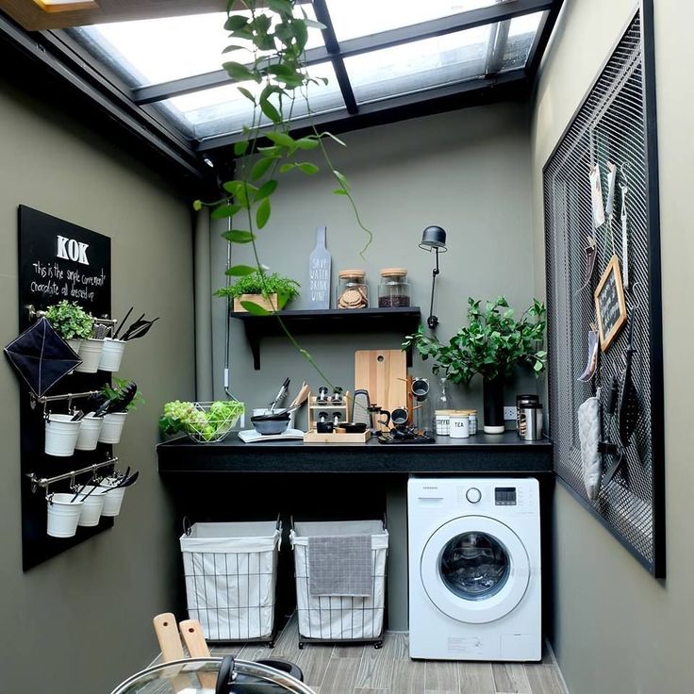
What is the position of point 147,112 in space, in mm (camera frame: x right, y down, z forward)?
(-872, -1024, 2916)

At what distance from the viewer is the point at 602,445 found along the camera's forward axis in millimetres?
2041

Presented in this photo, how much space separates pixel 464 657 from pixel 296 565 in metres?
0.88

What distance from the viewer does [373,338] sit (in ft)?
11.9

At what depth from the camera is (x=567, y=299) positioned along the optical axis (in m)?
2.75

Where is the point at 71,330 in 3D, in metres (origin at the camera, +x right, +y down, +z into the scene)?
(-0.93, -0.06, 2.24)

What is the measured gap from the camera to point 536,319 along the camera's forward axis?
11.4 feet

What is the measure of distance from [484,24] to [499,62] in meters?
0.54

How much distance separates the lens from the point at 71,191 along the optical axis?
252 centimetres

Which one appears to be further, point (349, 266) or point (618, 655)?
point (349, 266)

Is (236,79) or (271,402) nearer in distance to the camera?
(236,79)

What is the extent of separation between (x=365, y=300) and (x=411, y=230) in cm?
49

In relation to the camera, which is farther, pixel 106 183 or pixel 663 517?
pixel 106 183

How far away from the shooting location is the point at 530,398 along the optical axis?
3.18m

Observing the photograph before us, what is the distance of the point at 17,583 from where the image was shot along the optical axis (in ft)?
6.91

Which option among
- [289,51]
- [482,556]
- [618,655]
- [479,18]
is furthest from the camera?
[482,556]

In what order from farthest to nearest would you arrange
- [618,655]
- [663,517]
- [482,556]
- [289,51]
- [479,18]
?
1. [482,556]
2. [479,18]
3. [618,655]
4. [663,517]
5. [289,51]

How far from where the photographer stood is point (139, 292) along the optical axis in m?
3.04

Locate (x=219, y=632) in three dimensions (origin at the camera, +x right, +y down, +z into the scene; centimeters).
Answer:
(-62, 138, 324)

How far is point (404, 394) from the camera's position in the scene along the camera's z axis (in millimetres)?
3535

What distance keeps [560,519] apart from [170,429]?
6.02 ft

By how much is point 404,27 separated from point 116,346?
170 centimetres

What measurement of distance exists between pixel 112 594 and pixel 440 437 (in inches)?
64.3
